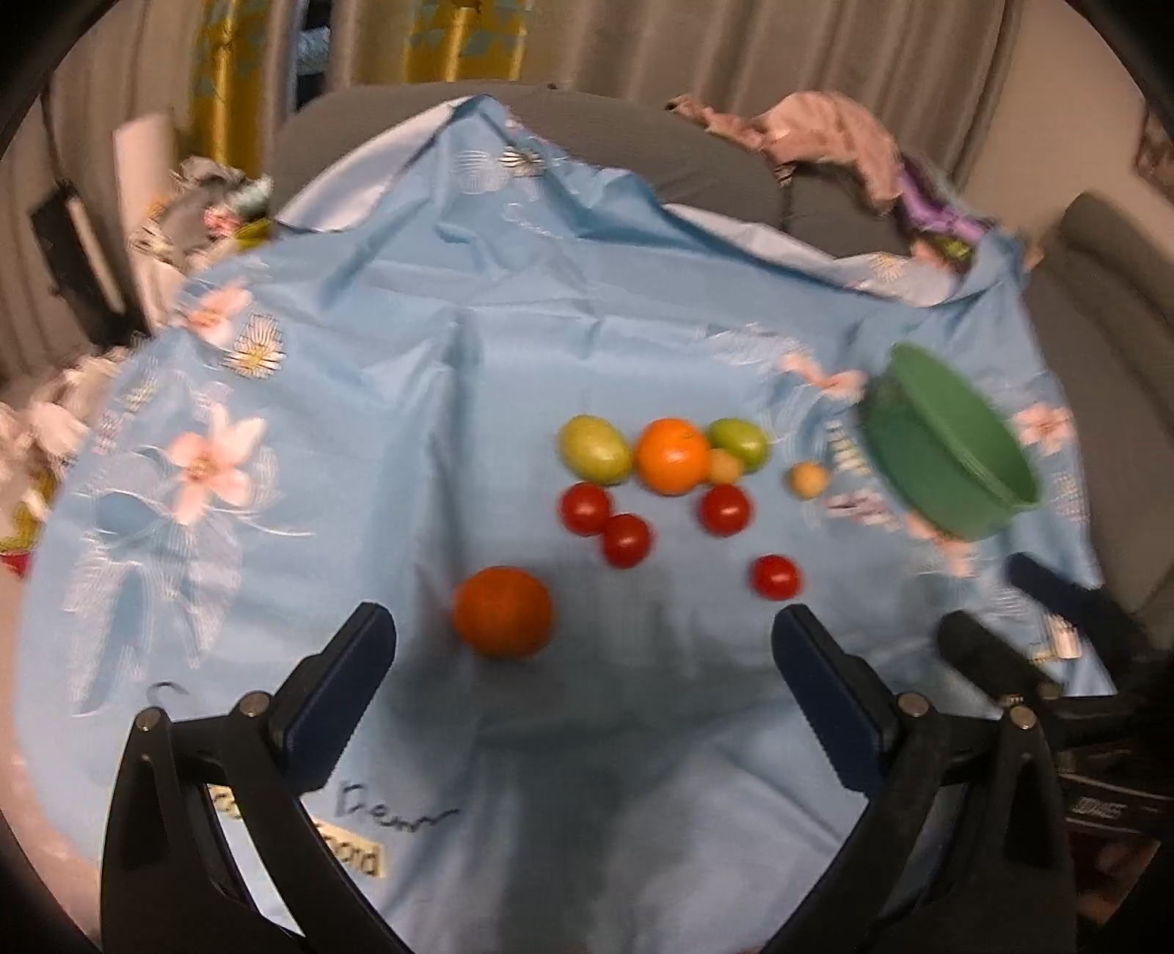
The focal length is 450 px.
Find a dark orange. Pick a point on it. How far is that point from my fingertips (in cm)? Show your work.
Where the fingertips would meet: at (587, 597), depth ≈ 13.1 cm
Dark orange: at (502, 613), depth ≈ 16.8 cm
Forward = object depth - fingertip depth = 16.8 - 13.1 = 3.7 cm
Right of the fingertips ≈ -3.3 cm
Down from the fingertips ≈ 1.7 cm
Straight-line distance = sqrt(forward^2 + right^2 + down^2) = sqrt(3.7^2 + (-3.3)^2 + 1.7^2) = 5.2 cm
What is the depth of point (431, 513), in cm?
20.0
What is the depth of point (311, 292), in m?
0.316
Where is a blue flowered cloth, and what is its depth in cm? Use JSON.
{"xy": [476, 382], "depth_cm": 30.0}
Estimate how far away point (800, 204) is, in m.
0.551
